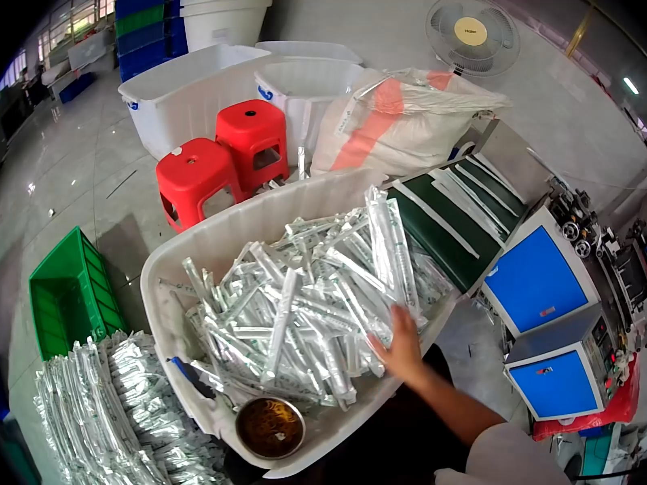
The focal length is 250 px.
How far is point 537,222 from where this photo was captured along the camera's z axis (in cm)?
61.4

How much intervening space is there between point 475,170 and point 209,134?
4.101 ft

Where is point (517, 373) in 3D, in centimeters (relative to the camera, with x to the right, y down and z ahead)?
(79.1, 52.7, 67.5)

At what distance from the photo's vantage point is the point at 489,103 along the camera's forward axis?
1.488 ft

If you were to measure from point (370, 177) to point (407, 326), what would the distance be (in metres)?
0.482

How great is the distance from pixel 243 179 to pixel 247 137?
0.674ft

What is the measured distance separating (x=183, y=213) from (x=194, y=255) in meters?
0.295

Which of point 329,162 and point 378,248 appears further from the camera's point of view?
point 329,162

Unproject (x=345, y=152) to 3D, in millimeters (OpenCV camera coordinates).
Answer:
(78, -327, 862)

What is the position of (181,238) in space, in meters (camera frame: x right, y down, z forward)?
(-0.309, -0.012, 0.478)

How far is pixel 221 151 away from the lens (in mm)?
797

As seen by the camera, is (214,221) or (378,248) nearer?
(214,221)

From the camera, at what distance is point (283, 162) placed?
1.112 meters

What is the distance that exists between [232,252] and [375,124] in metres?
0.564

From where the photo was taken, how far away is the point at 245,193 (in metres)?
1.073

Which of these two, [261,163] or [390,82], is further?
[261,163]

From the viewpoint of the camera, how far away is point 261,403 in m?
0.419

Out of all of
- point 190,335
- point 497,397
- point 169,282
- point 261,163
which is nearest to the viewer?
point 169,282

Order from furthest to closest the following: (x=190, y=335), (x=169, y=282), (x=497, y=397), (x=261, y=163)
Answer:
1. (x=261, y=163)
2. (x=497, y=397)
3. (x=190, y=335)
4. (x=169, y=282)

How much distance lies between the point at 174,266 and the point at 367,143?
0.680 metres

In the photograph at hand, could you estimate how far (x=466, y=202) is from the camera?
645mm

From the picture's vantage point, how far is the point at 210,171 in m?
0.733

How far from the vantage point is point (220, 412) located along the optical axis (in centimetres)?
37.9
